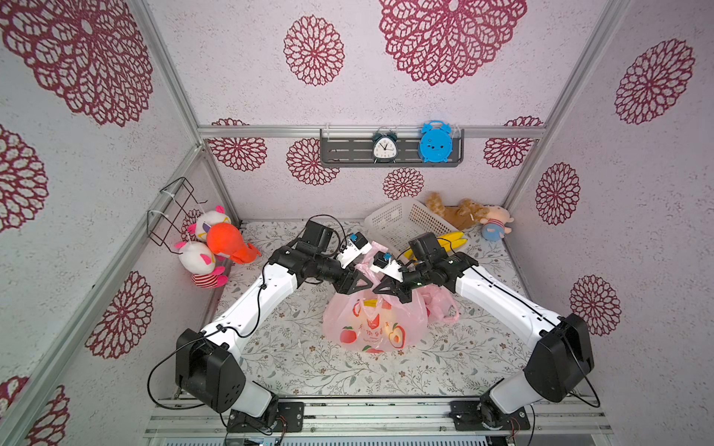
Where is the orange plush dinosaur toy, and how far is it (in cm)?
(220, 238), 90.9 cm
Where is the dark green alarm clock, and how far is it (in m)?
(385, 147), 0.918 m
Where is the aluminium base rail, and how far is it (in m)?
(420, 420), 0.756 m
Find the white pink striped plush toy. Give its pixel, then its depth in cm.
(195, 257), 83.9 cm
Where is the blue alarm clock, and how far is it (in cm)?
(436, 145), 91.7 cm
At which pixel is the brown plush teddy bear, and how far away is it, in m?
(468, 211), 1.084 m
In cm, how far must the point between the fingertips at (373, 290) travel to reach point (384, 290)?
3.2
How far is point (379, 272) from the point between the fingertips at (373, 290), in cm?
10.2
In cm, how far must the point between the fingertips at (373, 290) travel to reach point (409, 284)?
12.1
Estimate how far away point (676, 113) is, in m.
0.59
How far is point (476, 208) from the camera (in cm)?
115.2
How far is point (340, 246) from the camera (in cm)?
67.7
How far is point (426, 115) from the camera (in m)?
0.93
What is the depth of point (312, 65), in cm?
80.9
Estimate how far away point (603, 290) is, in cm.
76.4
